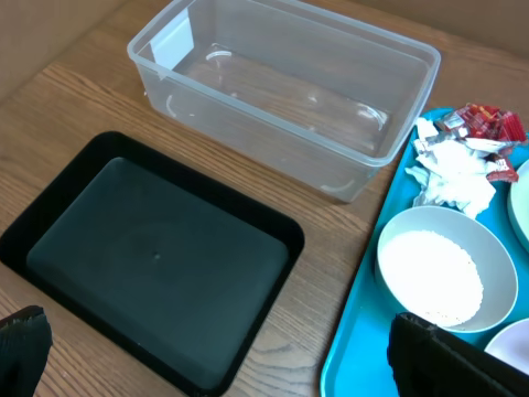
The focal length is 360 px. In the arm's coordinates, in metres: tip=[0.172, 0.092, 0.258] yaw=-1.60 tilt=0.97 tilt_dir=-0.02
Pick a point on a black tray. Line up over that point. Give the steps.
Black tray: at (161, 254)
Where the gripper would land: (222, 380)
Error right in the image ≈ -0.067 m
Error up in the image ≈ 0.123 m
Image right, in the arm's axes = (cos(yaw), sin(yaw)) = (cos(-1.60), sin(-1.60)) = (-0.029, -1.000)
Image up, in the arm's axes = (-sin(yaw), cos(yaw)) = (1.000, -0.029)
Move = error right × image right + error up × image up = -0.067 × (-0.029, -1.000) + 0.123 × (1.000, -0.029) = (0.125, 0.063) m
Target = tip + move = (0.172, 0.092) + (0.125, 0.063) = (0.297, 0.155) m
Length of the move = √(0.125² + 0.063²) = 0.140 m
Lined up to begin with (within 0.02 m)? 0.140 ≥ 0.02, so no
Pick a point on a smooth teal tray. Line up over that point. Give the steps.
Smooth teal tray: at (357, 375)
Where the gripper would land: (222, 380)
Error right in the image ≈ 0.124 m
Error up in the image ≈ 0.005 m
Image right, in the arm's axes = (cos(yaw), sin(yaw)) = (cos(-1.60), sin(-1.60)) = (-0.029, -1.000)
Image up, in the arm's axes = (-sin(yaw), cos(yaw)) = (1.000, -0.029)
Move = error right × image right + error up × image up = 0.124 × (-0.029, -1.000) + 0.005 × (1.000, -0.029) = (0.001, -0.124) m
Target = tip + move = (0.172, 0.092) + (0.001, -0.124) = (0.173, -0.032) m
Length of the move = √(0.001² + (-0.124)²) = 0.124 m
Lined up to begin with (within 0.02 m)? 0.124 ≥ 0.02, so no
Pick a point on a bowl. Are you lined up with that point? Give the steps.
Bowl: at (438, 220)
Where the gripper would land: (222, 380)
Error right in the image ≈ 0.219 m
Error up in the image ≈ 0.144 m
Image right, in the arm's axes = (cos(yaw), sin(yaw)) = (cos(-1.60), sin(-1.60)) = (-0.029, -1.000)
Image up, in the arm's axes = (-sin(yaw), cos(yaw)) = (1.000, -0.029)
Move = error right × image right + error up × image up = 0.219 × (-0.029, -1.000) + 0.144 × (1.000, -0.029) = (0.138, -0.223) m
Target = tip + move = (0.172, 0.092) + (0.138, -0.223) = (0.310, -0.131) m
Length of the move = √(0.138² + (-0.223)²) = 0.262 m
Lined up (within 0.02 m)? 0.262 ≥ 0.02, so no
